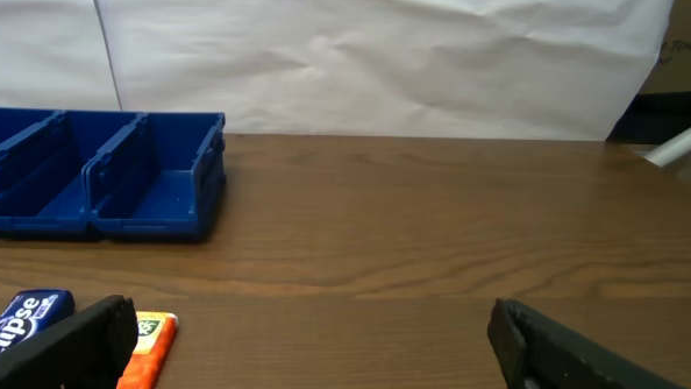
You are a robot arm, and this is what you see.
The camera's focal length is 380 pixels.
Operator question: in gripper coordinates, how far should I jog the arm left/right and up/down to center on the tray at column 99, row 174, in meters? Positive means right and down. (-0.205, 0.085)
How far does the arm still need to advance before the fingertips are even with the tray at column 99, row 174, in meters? 0.235
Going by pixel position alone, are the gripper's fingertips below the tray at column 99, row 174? yes
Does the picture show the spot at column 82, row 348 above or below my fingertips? below
